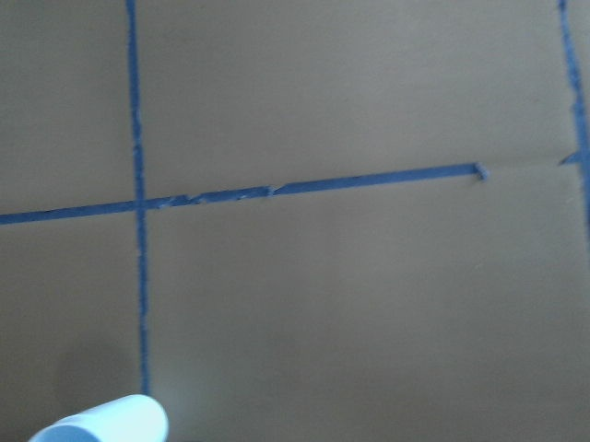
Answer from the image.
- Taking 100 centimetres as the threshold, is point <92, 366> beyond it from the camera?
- No
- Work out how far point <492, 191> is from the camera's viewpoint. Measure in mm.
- About 367 millimetres from the camera.
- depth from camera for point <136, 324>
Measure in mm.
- 395 millimetres or so.
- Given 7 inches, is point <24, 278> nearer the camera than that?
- No
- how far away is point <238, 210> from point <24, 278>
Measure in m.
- Just about 0.221 metres.
